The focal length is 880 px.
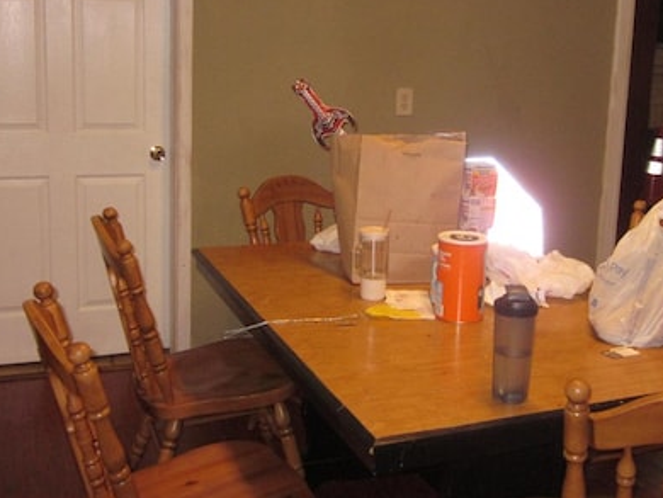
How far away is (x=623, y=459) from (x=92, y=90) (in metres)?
2.78

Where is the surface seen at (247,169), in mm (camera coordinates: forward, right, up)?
(3623, -341, 327)

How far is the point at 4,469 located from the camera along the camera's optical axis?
286 cm

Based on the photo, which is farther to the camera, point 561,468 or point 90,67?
point 90,67

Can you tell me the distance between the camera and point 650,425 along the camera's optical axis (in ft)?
3.84

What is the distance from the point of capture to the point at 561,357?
1.70 m

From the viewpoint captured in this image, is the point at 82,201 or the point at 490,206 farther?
the point at 82,201

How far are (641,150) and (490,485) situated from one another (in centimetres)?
295

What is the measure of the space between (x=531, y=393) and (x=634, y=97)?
3.06m

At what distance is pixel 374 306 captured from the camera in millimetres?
1971

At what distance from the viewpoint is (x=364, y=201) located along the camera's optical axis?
6.64 ft

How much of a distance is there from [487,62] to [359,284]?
2.09 m

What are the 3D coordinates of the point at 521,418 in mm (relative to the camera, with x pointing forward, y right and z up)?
(1425, 307, -275)

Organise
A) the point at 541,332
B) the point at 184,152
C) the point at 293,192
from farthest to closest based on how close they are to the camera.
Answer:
1. the point at 184,152
2. the point at 293,192
3. the point at 541,332

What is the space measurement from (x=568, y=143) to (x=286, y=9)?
151cm

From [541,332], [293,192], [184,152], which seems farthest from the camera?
[184,152]

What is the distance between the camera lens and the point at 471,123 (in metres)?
3.91

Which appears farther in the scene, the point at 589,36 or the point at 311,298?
the point at 589,36

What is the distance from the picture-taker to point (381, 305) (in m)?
1.98

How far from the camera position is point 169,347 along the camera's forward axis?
3.79 metres

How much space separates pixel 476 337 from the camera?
70.4 inches

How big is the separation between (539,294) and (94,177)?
6.97 ft

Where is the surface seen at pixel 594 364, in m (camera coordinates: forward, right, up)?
(1.67, 0.50, -0.22)
